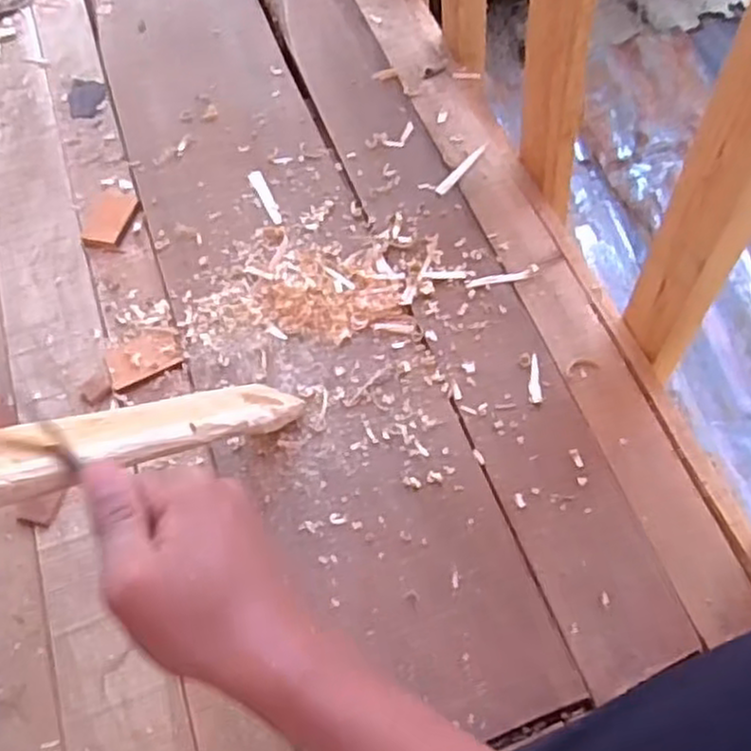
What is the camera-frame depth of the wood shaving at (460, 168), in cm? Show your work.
Opposite edges: (437, 194), (487, 144)
Physical size parallel to the image plane: about 6.9 cm
Size in pixels = sqrt((487 - 437)^2 + (194 - 144)^2) = 71 px
Focal length: about 760 px
Depth = focal length * physical size / size in pixels = 760 * 6.9 / 71 = 73.9 cm
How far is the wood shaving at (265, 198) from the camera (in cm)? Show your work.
Opposite edges: (252, 171), (279, 225)
Physical size parallel to the image plane: about 5.9 cm
Size in pixels = sqrt((279 - 252)^2 + (225 - 171)^2) = 60 px
Depth = focal length * physical size / size in pixels = 760 * 5.9 / 60 = 74.7 cm
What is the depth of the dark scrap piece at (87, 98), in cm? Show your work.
Opposite edges: (87, 80), (87, 118)
Physical size parallel to the image plane: about 4.3 cm
Size in pixels = 118 - 80 = 38 px
Depth = focal length * physical size / size in pixels = 760 * 4.3 / 38 = 86.0 cm
